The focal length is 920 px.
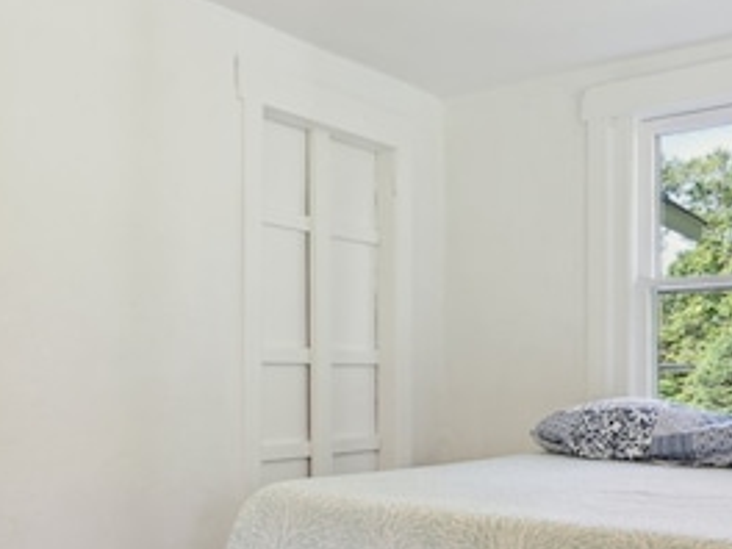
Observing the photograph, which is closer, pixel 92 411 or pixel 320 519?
pixel 320 519

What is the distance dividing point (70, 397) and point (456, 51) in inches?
77.7

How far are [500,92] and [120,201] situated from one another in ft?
6.14

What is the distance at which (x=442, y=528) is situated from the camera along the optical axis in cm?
179

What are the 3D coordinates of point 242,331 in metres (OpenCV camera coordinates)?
(-0.43, 0.20, 3.18)

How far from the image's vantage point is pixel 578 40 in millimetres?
3525

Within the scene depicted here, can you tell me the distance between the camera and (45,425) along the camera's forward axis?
8.49 feet

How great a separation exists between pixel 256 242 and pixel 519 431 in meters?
1.41

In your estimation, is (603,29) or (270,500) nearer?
(270,500)

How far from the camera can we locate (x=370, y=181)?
3.96 m

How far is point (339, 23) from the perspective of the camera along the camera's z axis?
340 centimetres

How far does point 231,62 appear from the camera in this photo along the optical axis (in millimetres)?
3262

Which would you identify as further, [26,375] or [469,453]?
[469,453]

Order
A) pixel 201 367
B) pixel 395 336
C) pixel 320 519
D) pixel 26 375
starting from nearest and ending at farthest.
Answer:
pixel 320 519 < pixel 26 375 < pixel 201 367 < pixel 395 336

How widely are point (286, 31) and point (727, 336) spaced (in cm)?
198

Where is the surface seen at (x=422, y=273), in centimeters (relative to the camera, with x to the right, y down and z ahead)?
(25, 0, 404)

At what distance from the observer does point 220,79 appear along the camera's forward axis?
3218mm

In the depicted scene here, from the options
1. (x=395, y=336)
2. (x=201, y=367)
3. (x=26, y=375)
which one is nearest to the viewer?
(x=26, y=375)

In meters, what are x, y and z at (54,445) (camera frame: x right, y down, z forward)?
(-0.89, 0.49, 2.60)

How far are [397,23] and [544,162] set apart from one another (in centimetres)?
91

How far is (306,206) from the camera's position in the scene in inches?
142

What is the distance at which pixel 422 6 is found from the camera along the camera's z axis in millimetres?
3255

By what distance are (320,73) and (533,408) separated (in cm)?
159
